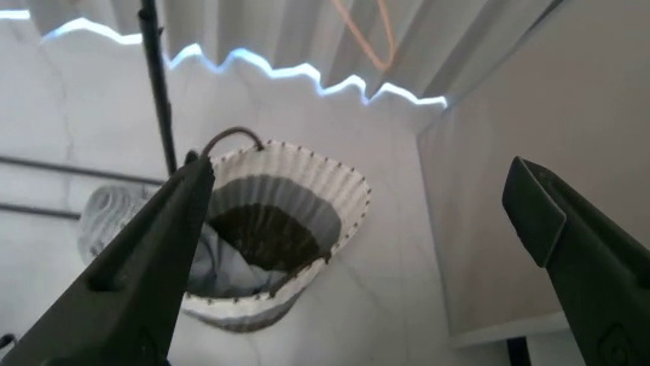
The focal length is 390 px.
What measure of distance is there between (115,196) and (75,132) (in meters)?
0.760

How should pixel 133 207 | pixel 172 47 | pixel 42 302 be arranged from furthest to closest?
pixel 172 47, pixel 42 302, pixel 133 207

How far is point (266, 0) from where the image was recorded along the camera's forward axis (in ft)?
4.244

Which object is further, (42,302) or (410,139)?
(410,139)

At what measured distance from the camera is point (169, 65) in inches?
57.09

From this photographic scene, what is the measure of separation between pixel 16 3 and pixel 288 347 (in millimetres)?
1465

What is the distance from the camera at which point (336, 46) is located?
139.2 centimetres

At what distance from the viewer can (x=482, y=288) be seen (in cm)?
115.8

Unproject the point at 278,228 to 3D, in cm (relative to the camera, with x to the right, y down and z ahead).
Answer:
(-13.7, 13.5, 116.4)

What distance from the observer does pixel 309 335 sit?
115.4 centimetres

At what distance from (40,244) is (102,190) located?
23.79 inches

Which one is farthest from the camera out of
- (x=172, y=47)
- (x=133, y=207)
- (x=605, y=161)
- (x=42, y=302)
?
(x=172, y=47)

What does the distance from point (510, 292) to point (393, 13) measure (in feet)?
3.060

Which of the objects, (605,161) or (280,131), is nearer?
(605,161)

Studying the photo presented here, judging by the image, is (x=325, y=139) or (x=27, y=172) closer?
(x=27, y=172)

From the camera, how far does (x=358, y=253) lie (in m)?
1.304

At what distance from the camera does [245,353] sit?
1090mm

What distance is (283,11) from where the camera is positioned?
1309 mm

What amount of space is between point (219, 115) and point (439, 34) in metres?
0.840

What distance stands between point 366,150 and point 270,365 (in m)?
0.824

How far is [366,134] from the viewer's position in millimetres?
1550

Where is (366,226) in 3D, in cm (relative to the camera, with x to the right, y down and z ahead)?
(14.4, 15.1, 136.1)

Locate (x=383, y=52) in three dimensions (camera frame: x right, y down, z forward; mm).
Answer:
(214, -478, 1430)
